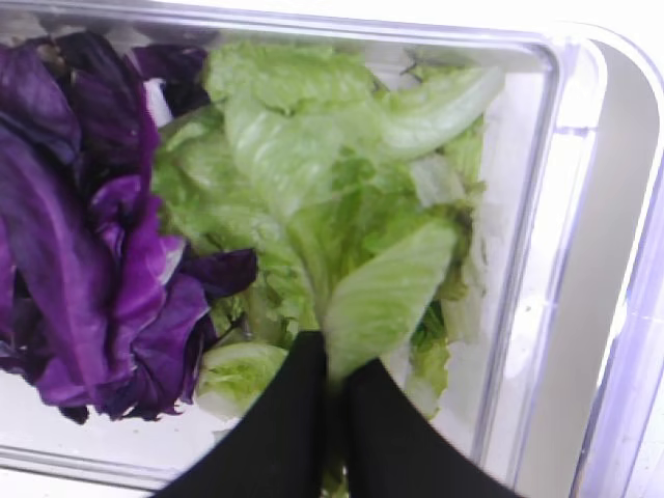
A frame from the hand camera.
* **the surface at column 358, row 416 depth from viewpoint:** 83 mm.
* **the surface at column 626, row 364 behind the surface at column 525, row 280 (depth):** 56 mm.
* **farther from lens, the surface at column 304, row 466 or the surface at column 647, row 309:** The surface at column 647, row 309.
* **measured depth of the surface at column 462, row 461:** 70 mm.
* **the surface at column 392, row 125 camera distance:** 132 mm.
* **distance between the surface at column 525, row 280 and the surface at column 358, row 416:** 65 mm.
